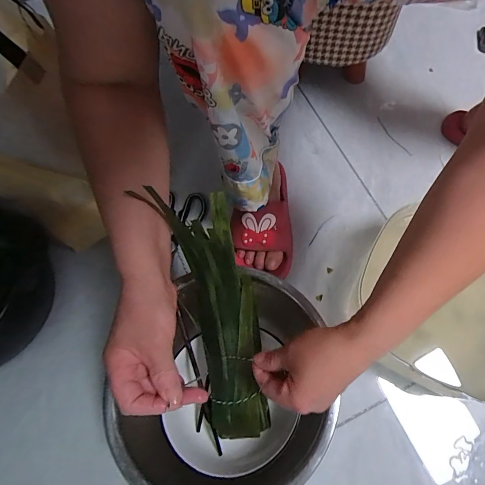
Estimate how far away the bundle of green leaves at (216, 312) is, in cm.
39.3
